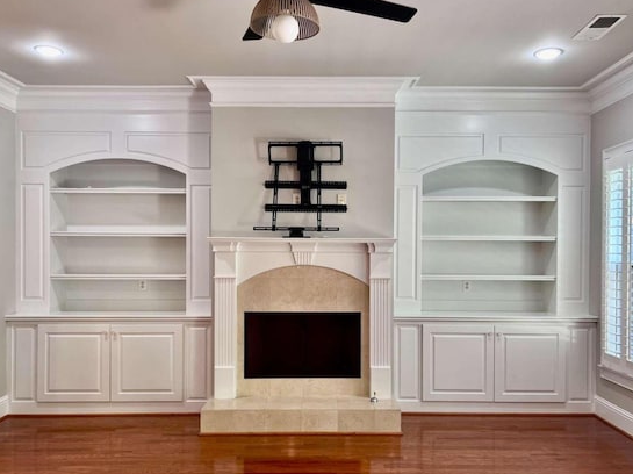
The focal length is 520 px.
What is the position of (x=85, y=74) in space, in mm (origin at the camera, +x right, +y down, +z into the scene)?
(-1872, -1312, 4282)

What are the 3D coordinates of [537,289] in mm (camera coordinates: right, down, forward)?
(2113, 506, 4909)

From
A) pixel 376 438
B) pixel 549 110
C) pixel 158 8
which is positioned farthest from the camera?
pixel 549 110

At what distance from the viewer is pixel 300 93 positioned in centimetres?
441

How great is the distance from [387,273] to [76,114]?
3.10m

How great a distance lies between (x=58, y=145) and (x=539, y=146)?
169 inches

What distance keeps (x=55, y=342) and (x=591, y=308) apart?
4.72m

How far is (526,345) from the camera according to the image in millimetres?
4490

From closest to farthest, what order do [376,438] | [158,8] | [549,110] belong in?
[158,8]
[376,438]
[549,110]

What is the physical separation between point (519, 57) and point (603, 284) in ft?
6.61

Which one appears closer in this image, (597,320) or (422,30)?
(422,30)

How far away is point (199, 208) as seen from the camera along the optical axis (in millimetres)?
4664

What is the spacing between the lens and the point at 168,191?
4.67 metres

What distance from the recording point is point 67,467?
344 centimetres

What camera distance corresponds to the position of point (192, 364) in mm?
4588

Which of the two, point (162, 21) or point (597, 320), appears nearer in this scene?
point (162, 21)

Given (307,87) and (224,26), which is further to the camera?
(307,87)

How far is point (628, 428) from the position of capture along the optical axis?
396 centimetres

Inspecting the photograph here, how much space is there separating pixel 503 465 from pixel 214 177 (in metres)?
3.13

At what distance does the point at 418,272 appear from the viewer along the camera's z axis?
4627mm

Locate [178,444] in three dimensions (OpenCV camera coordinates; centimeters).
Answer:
(-103, 154, 384)

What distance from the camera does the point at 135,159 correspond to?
15.7 feet

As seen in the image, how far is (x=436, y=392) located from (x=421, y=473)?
4.22 ft
